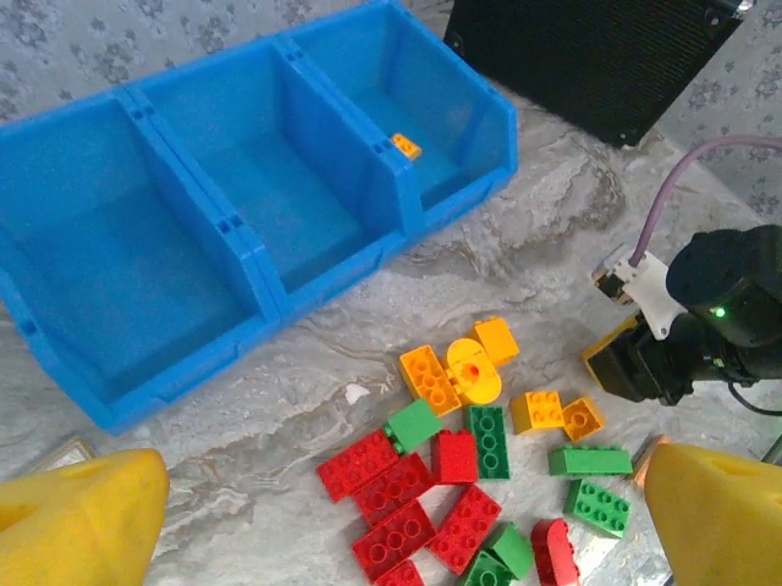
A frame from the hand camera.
Input: quick one: does the blue tray @ (x=188, y=208) move right or left to get to the smaller green brick @ (x=590, y=503)?
Output: Right
Input: For grasp planning: is the width of the smaller green brick @ (x=590, y=503) less than 1.4 centimeters? Yes or no?
Output: No
Input: Which way, up or down in the image, would the blue tray @ (x=188, y=208) have to slide to end up at the smaller green brick @ (x=590, y=503)?
Output: Down
